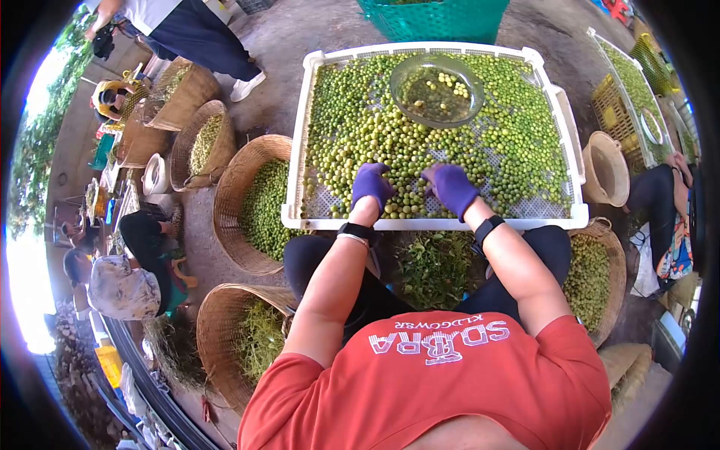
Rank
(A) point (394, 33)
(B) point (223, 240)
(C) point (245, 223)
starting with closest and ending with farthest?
1. (A) point (394, 33)
2. (B) point (223, 240)
3. (C) point (245, 223)

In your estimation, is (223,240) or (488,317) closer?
(488,317)

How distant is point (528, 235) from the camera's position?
0.38 m

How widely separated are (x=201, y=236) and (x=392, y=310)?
1151 millimetres

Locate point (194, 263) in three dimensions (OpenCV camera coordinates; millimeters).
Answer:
(-983, 259, 1112)

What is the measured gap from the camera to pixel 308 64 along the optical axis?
62.1 centimetres

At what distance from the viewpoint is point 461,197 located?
0.40 metres

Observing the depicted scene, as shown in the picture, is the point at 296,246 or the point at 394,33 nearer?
the point at 296,246

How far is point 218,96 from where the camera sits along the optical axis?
1147 mm

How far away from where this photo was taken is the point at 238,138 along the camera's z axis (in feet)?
3.70

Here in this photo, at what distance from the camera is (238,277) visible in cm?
100.6

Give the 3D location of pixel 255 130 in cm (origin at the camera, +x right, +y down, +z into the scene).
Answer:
(-56.4, -49.2, 111.1)

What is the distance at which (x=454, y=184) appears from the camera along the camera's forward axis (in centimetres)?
41.2

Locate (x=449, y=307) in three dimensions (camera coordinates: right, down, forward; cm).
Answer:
(34.3, 32.6, 77.3)

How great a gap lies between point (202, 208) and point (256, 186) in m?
0.51

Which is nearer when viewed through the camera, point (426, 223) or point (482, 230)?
point (482, 230)

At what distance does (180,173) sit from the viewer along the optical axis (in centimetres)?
106.2

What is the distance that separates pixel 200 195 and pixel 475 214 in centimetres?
140.8

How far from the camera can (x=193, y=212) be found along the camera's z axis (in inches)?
46.67

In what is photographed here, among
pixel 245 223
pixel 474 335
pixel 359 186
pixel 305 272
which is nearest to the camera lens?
pixel 474 335

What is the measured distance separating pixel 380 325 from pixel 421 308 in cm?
57.8

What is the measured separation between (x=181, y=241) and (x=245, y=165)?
2.555ft

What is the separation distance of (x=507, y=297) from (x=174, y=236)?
5.575ft
